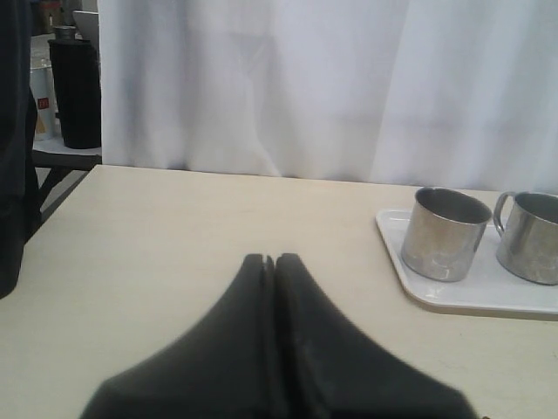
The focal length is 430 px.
**From the point at 178,89, how far is the tray at 471,296?**
46.6cm.

**Report the depth value at the tray at 471,296.**
45.8cm.

**From the camera's point of view, is the point at 278,152 more than 30cm away?**
Yes.

